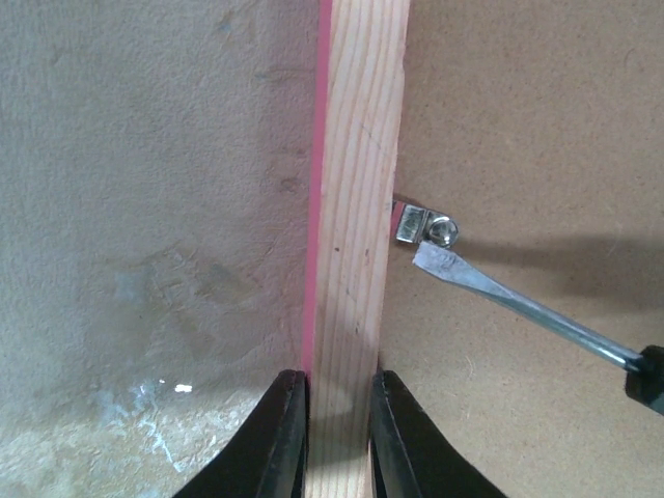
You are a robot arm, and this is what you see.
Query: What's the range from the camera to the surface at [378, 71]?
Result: Roughly 74 millimetres from the viewpoint.
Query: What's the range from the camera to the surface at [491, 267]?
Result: Roughly 95 millimetres from the viewpoint.
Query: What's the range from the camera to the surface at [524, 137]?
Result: Roughly 89 millimetres from the viewpoint.
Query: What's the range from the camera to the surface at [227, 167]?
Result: Roughly 91 millimetres from the viewpoint.
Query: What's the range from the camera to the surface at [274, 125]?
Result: Roughly 91 millimetres from the viewpoint.
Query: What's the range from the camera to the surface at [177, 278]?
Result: Roughly 95 millimetres from the viewpoint.
